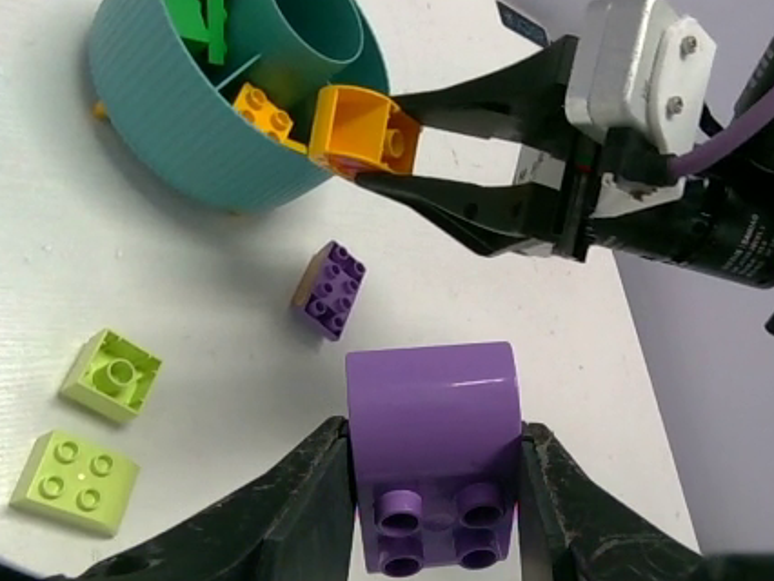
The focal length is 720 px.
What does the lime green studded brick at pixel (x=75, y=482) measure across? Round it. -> 2 inches.
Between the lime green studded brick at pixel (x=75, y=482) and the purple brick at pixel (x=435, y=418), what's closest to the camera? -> The purple brick.
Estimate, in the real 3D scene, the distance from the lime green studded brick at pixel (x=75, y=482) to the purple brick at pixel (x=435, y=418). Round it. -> 10 inches.
